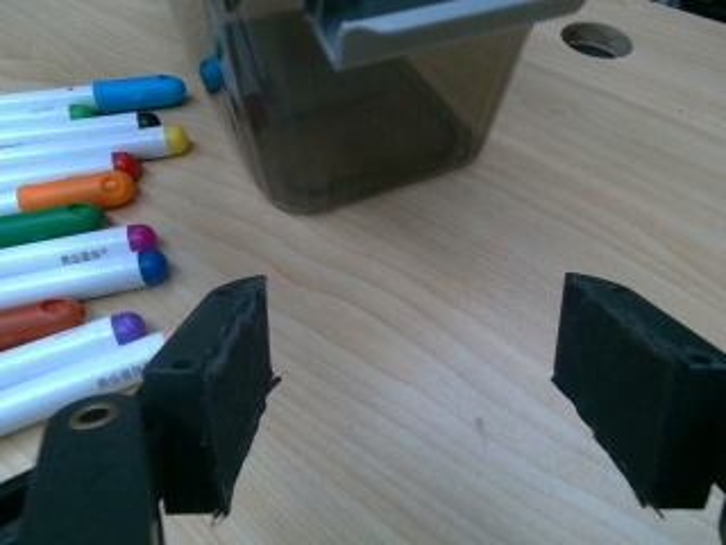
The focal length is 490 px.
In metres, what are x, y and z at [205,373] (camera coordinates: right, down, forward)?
(-0.022, 0.014, 0.068)

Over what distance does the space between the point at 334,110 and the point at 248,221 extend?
7.3cm

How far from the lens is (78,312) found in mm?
198

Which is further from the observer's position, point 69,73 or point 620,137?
point 69,73

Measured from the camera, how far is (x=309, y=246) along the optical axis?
0.229m

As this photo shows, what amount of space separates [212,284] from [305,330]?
0.047 m

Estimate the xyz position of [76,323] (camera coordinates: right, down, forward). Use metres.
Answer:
(-0.114, 0.020, 0.197)

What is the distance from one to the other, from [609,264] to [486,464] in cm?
11.4

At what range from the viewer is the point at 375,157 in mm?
224

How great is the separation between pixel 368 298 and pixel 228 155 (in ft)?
0.383

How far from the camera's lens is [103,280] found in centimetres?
20.3

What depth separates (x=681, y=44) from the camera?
344 millimetres

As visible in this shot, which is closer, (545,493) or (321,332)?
(545,493)

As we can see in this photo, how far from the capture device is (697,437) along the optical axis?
0.070 metres

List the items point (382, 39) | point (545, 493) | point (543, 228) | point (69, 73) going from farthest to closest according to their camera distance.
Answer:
point (69, 73)
point (543, 228)
point (545, 493)
point (382, 39)

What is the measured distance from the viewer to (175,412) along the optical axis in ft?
0.224

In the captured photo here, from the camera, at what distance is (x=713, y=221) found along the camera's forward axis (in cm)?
24.3

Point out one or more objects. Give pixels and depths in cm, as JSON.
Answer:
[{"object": "box", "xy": [368, 103], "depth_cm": 19.8}, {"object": "markers", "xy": [12, 239], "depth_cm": 21.3}]
